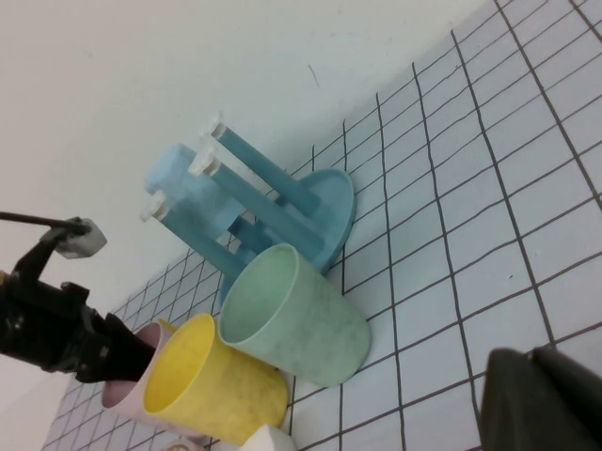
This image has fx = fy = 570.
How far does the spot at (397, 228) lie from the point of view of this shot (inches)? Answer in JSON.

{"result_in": 16.9}

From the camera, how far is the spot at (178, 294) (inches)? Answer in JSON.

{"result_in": 26.0}

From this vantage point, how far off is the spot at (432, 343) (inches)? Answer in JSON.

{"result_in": 13.3}

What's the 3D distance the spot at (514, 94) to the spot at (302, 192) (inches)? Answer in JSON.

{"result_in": 7.5}

